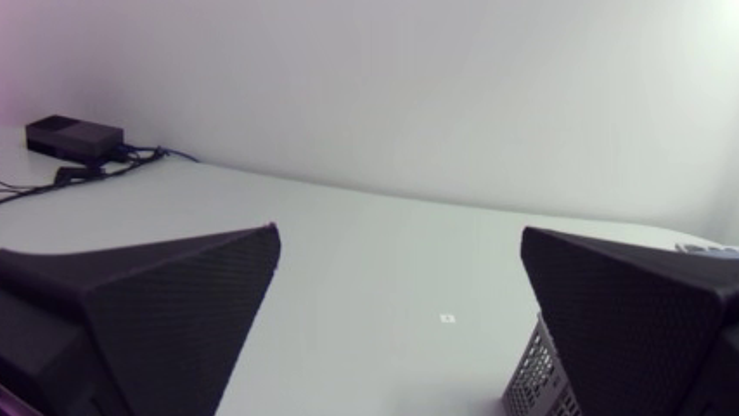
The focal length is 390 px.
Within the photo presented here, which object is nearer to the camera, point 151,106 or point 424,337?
point 424,337

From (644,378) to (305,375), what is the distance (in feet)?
1.188

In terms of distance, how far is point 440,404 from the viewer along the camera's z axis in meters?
0.356

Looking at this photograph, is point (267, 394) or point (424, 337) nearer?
point (267, 394)

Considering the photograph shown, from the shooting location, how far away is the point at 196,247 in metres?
0.081

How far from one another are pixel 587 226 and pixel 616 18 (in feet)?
1.571

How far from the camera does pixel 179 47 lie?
70.4 centimetres

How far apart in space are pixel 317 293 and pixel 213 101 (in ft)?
1.603

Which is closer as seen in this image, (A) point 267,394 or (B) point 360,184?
(A) point 267,394

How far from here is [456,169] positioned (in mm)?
810

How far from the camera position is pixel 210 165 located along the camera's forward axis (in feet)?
2.650

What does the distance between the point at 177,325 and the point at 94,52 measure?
0.952m

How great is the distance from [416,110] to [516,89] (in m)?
0.213

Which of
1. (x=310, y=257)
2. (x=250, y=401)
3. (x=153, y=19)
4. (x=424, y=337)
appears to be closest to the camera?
(x=250, y=401)

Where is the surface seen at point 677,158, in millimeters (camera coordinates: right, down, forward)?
(803, -92, 793)

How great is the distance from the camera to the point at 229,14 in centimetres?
67.5

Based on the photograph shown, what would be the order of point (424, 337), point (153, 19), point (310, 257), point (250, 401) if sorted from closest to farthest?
1. point (250, 401)
2. point (424, 337)
3. point (310, 257)
4. point (153, 19)

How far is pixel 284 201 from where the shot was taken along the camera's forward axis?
0.719 m

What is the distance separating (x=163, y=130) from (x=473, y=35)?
2.284ft

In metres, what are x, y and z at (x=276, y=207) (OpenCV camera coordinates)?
(-0.168, 0.002, 0.697)

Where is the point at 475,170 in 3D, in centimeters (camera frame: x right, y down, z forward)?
(22.4, -7.6, 81.0)

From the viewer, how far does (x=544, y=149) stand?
786 mm

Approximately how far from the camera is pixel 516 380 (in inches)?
13.23
